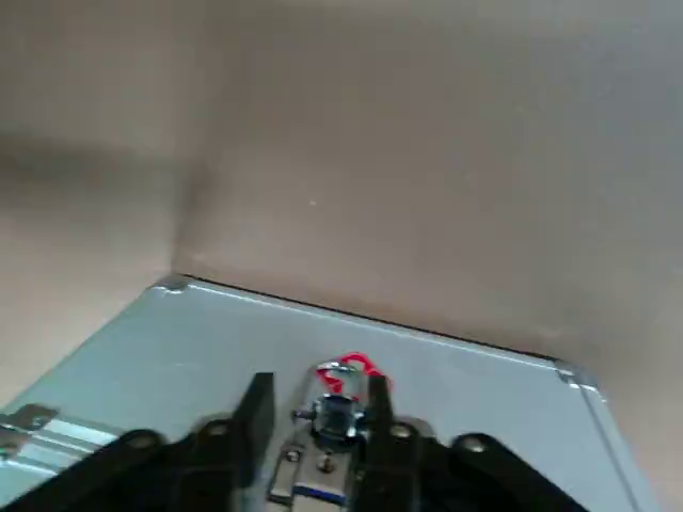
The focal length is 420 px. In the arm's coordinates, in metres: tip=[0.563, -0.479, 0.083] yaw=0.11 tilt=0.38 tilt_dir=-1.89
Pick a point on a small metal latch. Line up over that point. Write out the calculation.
Small metal latch: pixel (336, 416)
Spot straight below the gripper: (321, 396)
Offset right in the picture: about 0.008 m
Offset up in the picture: about -0.002 m
Picture right, in the arm's axes = (cos(yaw), sin(yaw)) = (cos(0.11), sin(0.11)) = (0.994, 0.110)
Picture up, in the arm's axes = (-sin(yaw), cos(yaw)) = (-0.110, 0.994)
Move = offset right * picture right + offset up * picture up = 0.008 * (0.994, 0.110) + (-0.002) * (-0.110, 0.994) = (0.008, -0.001) m
New position = tip + move = (0.563, -0.479) + (0.008, -0.001) = (0.571, -0.480) m
Distance to move = sqrt(0.008^2 + (-0.001)^2) = 0.008 m
Lined up before the move (within 0.02 m)? 0.008 < 0.02, so yes
